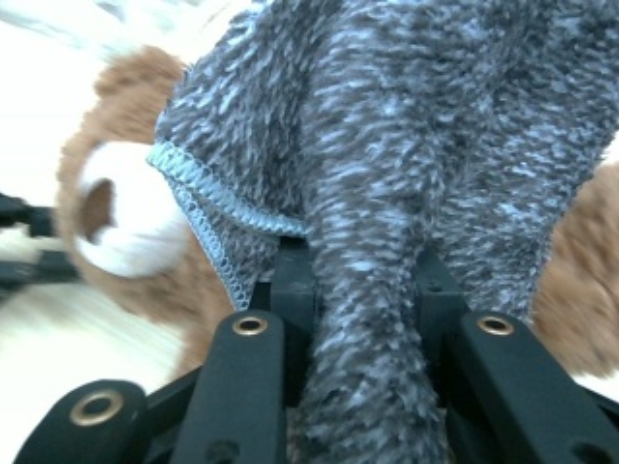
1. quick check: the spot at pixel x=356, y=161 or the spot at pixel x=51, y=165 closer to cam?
spot at pixel x=356, y=161
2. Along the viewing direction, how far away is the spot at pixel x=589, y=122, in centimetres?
9.1
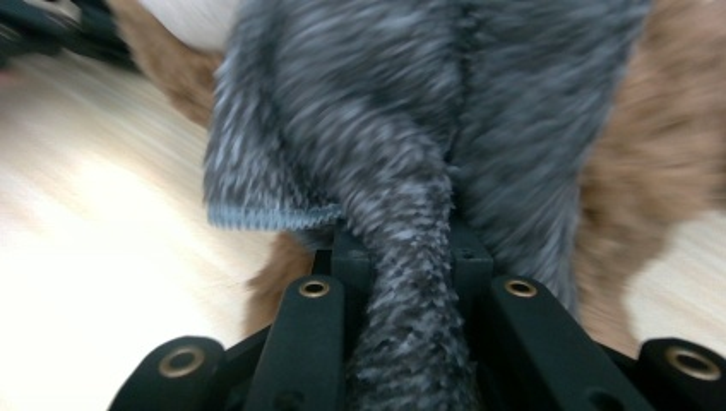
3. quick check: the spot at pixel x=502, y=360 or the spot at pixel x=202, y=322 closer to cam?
spot at pixel x=502, y=360
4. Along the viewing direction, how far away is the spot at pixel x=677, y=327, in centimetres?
17.7
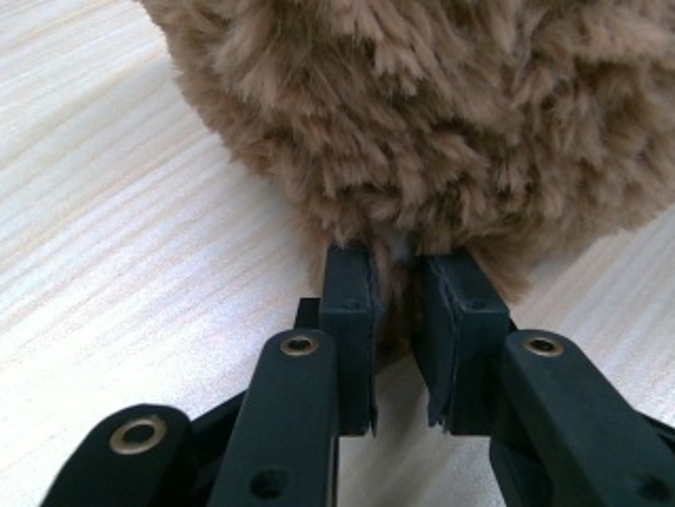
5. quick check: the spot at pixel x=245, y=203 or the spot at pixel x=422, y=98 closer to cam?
spot at pixel x=422, y=98
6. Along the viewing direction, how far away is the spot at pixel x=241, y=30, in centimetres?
6.9
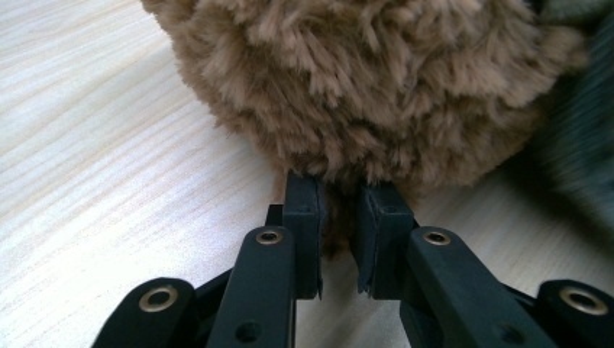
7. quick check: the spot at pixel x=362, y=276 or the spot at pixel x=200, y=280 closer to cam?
spot at pixel x=362, y=276
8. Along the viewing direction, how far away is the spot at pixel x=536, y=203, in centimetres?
11.5
